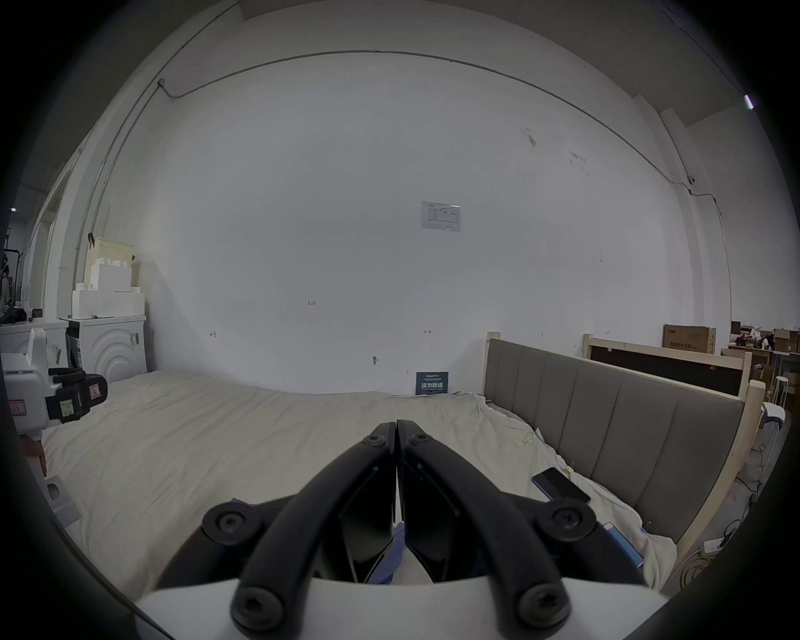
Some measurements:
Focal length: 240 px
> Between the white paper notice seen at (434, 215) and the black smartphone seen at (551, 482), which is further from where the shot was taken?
The white paper notice
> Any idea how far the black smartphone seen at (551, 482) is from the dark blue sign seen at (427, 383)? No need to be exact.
85 centimeters
